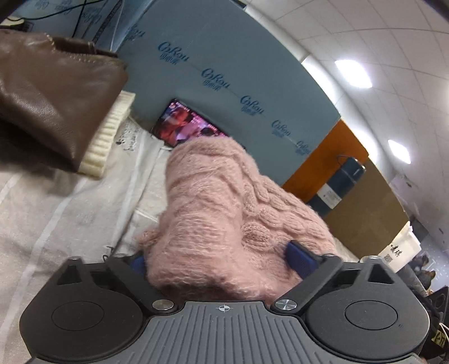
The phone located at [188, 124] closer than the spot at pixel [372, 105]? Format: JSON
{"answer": true}

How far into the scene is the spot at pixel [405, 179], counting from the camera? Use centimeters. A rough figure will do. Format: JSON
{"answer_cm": 435}

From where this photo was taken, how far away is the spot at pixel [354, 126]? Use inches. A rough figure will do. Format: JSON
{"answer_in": 159}

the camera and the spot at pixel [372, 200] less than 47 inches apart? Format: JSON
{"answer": true}

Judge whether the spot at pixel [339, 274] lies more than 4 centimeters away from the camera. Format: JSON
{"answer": true}

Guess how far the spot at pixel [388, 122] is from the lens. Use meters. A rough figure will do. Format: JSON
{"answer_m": 3.05}

